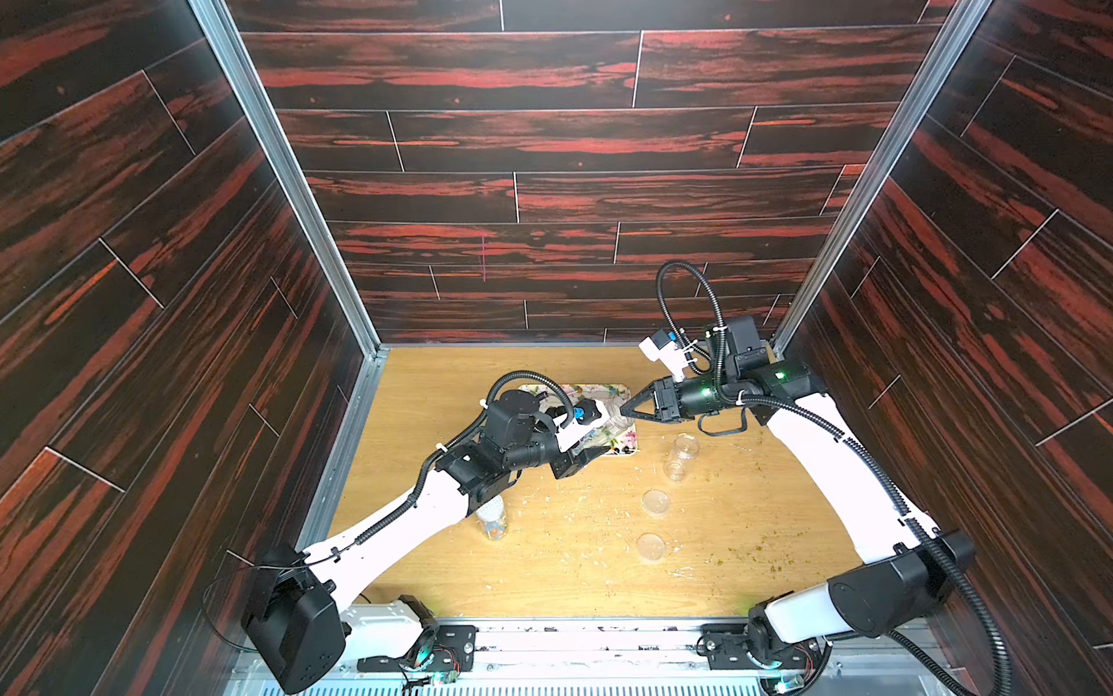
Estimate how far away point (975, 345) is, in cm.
67.0
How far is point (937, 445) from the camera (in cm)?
74.1
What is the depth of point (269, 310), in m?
0.821
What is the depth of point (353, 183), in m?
0.886
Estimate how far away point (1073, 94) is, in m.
0.545
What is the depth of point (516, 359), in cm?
120.8
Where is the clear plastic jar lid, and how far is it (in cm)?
(657, 503), 92.4 cm
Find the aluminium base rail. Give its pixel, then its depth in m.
(538, 657), 0.750 m
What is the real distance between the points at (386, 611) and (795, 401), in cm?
60.5
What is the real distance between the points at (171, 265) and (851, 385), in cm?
127.1
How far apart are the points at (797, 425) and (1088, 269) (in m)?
0.436
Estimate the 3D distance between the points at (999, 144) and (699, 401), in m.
0.593
